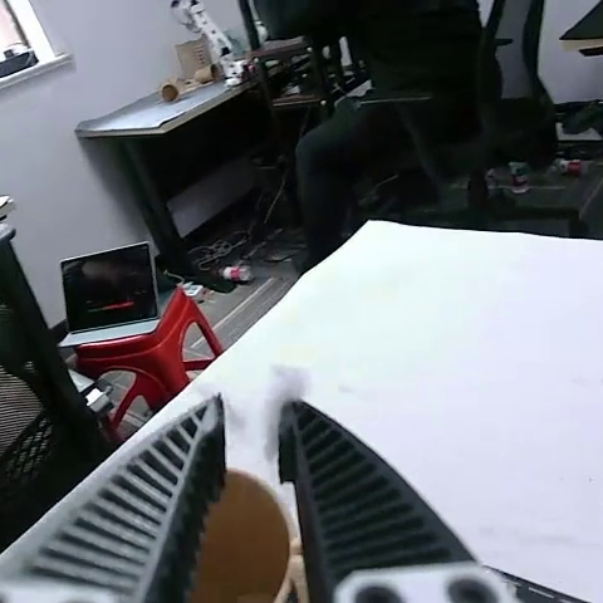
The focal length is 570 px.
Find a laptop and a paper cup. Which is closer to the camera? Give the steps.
Laptop: pixel (113, 300), depth ~ 139.2 cm
Paper cup: pixel (250, 562), depth ~ 24.4 cm
Compare the depths: 24.4 < 139.2
Closer to the camera: paper cup
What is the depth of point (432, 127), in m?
1.68
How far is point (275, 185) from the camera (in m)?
2.56
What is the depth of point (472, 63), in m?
1.56
